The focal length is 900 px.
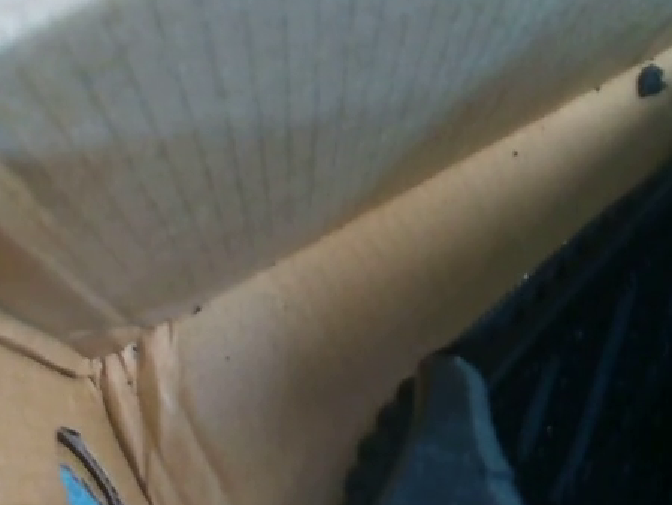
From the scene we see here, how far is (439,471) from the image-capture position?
8.2 cm

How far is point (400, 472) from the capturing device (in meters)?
0.082

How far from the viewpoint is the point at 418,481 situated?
8.0 cm

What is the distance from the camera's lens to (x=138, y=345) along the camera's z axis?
0.196 m

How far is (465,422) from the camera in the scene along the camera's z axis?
0.093 m

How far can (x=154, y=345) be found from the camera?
0.196 m

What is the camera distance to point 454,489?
79 mm
